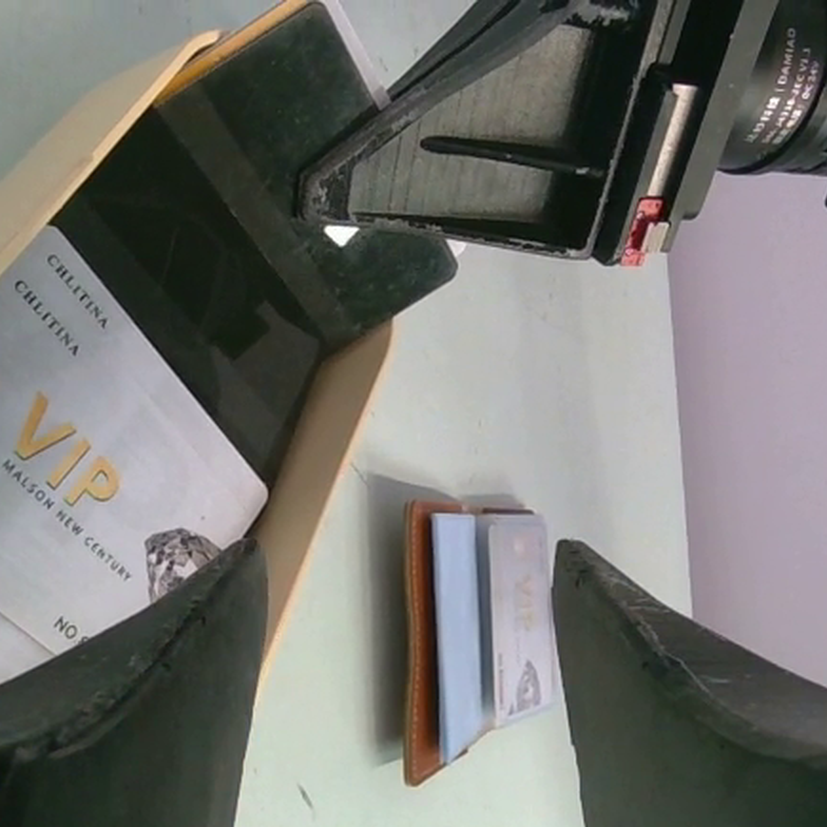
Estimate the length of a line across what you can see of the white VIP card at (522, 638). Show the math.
Physical span ≈ 9.3 cm
Endpoints: (514, 516), (527, 715)
Span in pixels = √((527 - 514)² + (715 - 516)²) = 199 px
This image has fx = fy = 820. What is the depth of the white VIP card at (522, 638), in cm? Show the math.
Distance = focal length × physical span / span in pixels = 820 × 9.3 / 199 = 38.3 cm
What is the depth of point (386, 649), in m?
0.313
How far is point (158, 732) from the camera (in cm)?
8.6
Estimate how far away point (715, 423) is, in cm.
85.7
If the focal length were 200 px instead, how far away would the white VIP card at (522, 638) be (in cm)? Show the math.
Distance = focal length × physical span / span in pixels = 200 × 9.3 / 199 = 9.3 cm
